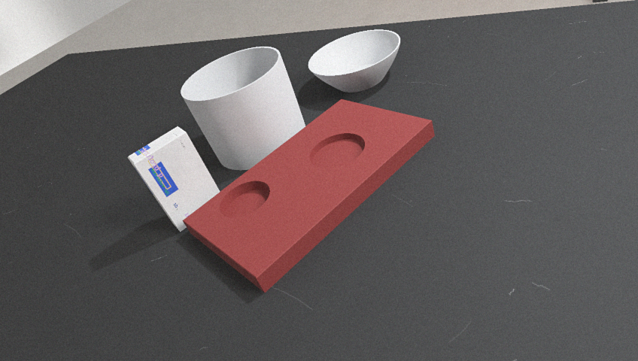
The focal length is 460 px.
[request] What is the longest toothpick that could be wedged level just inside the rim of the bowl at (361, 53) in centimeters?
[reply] 8.5
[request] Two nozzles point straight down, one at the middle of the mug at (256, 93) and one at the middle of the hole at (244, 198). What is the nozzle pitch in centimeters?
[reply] 9.7
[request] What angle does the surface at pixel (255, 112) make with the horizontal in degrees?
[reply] 89
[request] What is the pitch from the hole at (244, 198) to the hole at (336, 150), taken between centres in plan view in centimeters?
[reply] 7.5
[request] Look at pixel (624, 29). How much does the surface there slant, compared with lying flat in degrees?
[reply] 0
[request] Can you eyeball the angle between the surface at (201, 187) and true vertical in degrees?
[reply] 0
